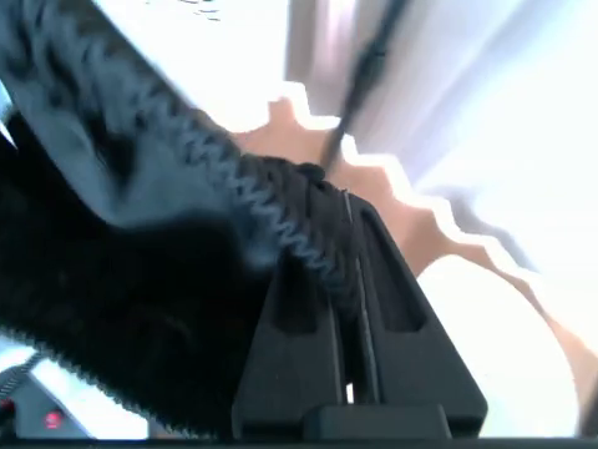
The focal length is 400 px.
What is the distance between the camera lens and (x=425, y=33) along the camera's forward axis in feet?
2.49

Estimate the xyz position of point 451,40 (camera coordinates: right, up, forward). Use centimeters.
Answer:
(28.8, 34.6, 75.0)

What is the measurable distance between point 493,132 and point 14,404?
3.662 ft

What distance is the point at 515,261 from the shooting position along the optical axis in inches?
47.22

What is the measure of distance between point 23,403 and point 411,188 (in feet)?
3.56

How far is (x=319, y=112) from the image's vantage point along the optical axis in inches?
48.21

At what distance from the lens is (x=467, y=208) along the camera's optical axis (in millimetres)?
1135

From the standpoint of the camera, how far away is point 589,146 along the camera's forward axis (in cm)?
72.8

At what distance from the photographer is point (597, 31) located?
57.2 cm

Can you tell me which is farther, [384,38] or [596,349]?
[596,349]

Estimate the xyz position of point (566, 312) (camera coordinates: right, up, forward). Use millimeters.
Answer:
(819, -269, 1210)

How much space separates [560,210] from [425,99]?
0.40m

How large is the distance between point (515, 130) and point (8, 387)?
113.7cm

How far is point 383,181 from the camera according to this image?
1.26 m

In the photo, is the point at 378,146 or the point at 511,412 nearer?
the point at 511,412

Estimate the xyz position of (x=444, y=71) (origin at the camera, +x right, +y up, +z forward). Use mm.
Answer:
(300, 314, 822)

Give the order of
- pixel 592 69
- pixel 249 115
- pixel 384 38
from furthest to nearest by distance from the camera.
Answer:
pixel 249 115 > pixel 384 38 > pixel 592 69

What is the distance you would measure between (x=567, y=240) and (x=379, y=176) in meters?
0.54

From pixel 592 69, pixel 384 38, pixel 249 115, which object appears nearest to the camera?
pixel 592 69

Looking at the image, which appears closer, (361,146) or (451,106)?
(451,106)

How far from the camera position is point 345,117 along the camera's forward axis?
1161 mm

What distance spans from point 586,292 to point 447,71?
751 millimetres

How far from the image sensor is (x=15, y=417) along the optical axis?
791 mm
